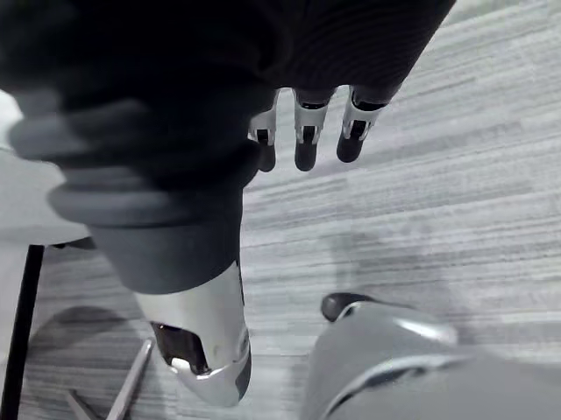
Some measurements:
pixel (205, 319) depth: 7.1 centimetres
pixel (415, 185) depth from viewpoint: 53.6 centimetres
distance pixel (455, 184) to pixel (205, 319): 58.2 centimetres
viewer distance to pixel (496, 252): 45.8 centimetres
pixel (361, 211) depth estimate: 56.1 centimetres
